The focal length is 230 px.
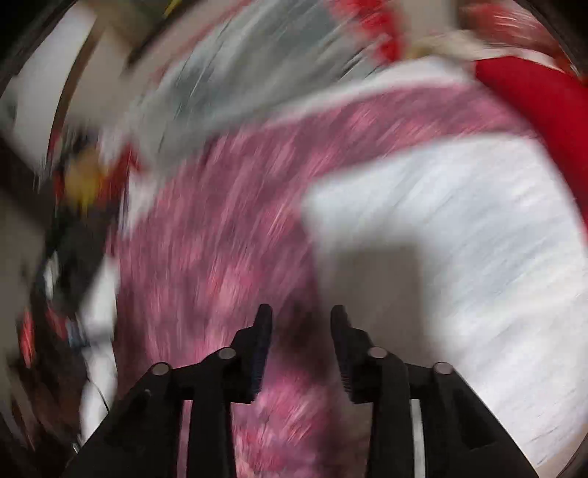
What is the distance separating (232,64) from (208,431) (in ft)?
1.581

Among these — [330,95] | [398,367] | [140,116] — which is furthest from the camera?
[140,116]

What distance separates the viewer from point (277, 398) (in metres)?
0.148

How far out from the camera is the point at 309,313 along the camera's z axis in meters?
0.167

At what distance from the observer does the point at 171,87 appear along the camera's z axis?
34.5 cm

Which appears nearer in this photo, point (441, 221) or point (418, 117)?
point (441, 221)

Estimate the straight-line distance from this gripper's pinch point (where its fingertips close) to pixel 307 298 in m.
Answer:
0.044

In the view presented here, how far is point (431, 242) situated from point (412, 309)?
4.9 cm

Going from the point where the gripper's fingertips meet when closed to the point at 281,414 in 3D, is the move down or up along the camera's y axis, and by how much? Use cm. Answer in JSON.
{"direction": "down", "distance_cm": 9.2}

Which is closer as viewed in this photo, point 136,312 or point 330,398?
point 330,398

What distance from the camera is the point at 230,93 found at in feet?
1.113

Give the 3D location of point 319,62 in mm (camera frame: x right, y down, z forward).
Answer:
(36, -312, 277)

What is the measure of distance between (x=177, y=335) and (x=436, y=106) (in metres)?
0.396

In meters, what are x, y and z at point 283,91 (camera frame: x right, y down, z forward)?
(-0.026, -0.286, 0.333)

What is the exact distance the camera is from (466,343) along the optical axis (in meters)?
0.103

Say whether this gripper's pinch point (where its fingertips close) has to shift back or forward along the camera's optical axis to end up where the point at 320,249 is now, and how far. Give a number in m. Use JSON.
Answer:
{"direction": "forward", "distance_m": 0.057}

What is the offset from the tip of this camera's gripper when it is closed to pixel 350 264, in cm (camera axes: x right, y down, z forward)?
(3.9, -2.5, 3.8)

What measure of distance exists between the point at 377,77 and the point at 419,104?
0.151 metres

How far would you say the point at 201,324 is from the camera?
0.199 meters

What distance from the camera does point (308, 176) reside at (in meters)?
0.222

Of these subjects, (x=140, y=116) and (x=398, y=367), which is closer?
(x=398, y=367)

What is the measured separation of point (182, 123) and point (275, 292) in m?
0.444

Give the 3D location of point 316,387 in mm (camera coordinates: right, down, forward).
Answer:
(14, 100, 140)

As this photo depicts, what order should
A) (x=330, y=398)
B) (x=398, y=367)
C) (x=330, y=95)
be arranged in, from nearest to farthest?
(x=398, y=367)
(x=330, y=398)
(x=330, y=95)

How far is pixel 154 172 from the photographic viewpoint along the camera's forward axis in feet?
1.582

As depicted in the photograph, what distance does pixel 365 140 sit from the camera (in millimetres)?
213

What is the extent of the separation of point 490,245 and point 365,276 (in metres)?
0.099
